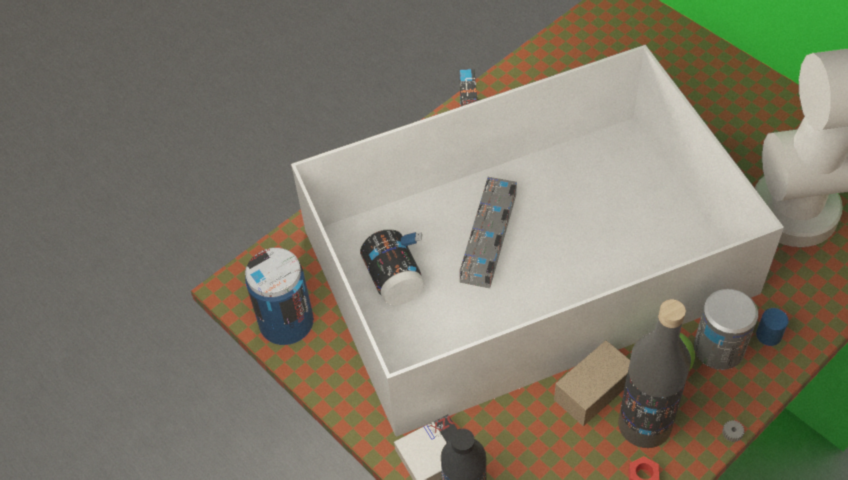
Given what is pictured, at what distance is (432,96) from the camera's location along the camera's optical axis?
10.760 ft

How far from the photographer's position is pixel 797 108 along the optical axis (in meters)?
1.966

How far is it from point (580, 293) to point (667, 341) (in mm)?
352

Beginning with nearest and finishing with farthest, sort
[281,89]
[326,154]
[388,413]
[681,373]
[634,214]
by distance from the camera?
[681,373] < [388,413] < [326,154] < [634,214] < [281,89]

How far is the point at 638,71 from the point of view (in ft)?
6.143

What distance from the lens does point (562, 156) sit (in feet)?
6.307

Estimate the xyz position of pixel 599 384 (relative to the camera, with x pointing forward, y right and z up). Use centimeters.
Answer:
(161.2, 24.7, -20.4)

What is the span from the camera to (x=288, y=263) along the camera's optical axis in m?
1.642

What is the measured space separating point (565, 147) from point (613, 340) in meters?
0.402

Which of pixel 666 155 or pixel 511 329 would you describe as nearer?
pixel 511 329

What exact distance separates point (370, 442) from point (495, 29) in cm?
204.1

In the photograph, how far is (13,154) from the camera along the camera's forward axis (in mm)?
3220

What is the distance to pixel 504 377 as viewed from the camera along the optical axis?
5.335 ft

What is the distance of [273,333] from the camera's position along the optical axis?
1.701m

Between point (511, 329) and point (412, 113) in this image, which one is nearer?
point (511, 329)

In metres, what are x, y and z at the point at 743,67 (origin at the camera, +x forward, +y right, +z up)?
(2.028, 0.566, 0.306)

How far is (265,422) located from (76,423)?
45.1 centimetres

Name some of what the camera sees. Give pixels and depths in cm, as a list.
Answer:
- cylinder (772, 327): 165.7 cm
- box (425, 449): 159.1 cm
